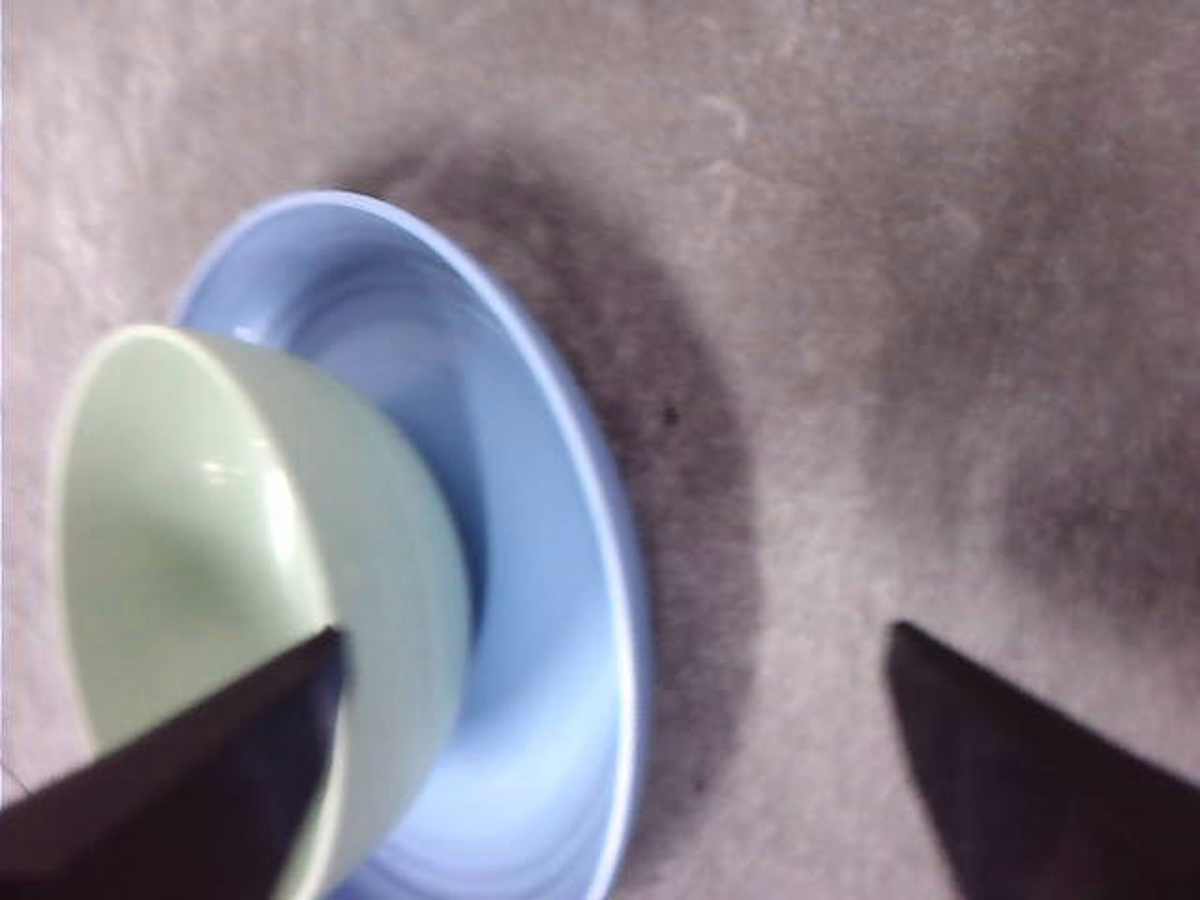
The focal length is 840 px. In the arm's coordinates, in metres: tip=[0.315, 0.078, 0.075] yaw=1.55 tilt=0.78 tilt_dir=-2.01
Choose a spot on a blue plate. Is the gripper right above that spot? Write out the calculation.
Blue plate: pixel (334, 280)
Spot straight below the gripper: (788, 594)
Offset right in the picture ≈ -0.131 m
Offset up in the picture ≈ 0.065 m
Picture right, in the arm's axes = (cos(yaw), sin(yaw)) = (cos(1.55), sin(1.55)) = (0.021, 1.000)
Picture up, in the arm's axes = (-sin(yaw), cos(yaw)) = (-1.000, 0.021)
Move = offset right · picture right + offset up · picture up = -0.131 · (0.021, 1.000) + 0.065 · (-1.000, 0.021) = (-0.068, -0.130) m
New position = tip + move = (0.315, 0.078) + (-0.068, -0.130) = (0.247, -0.052) m
Length of the move = √((-0.068)² + (-0.130)²) = 0.147 m
Lined up (within 0.02 m)? 0.147 ≥ 0.02, so no
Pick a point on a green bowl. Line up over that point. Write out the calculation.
Green bowl: pixel (239, 507)
Spot straight below the gripper: (788, 594)
Offset right in the picture ≈ -0.163 m
Offset up in the picture ≈ 0.001 m
Picture right, in the arm's axes = (cos(yaw), sin(yaw)) = (cos(1.55), sin(1.55)) = (0.021, 1.000)
Picture up, in the arm's axes = (-sin(yaw), cos(yaw)) = (-1.000, 0.021)
Move = offset right · picture right + offset up · picture up = -0.163 · (0.021, 1.000) + 0.001 · (-1.000, 0.021) = (-0.004, -0.163) m
New position = tip + move = (0.315, 0.078) + (-0.004, -0.163) = (0.311, -0.085) m
Length of the move = √((-0.004)² + (-0.163)²) = 0.163 m
Lined up to begin with (within 0.02 m)? 0.163 ≥ 0.02, so no
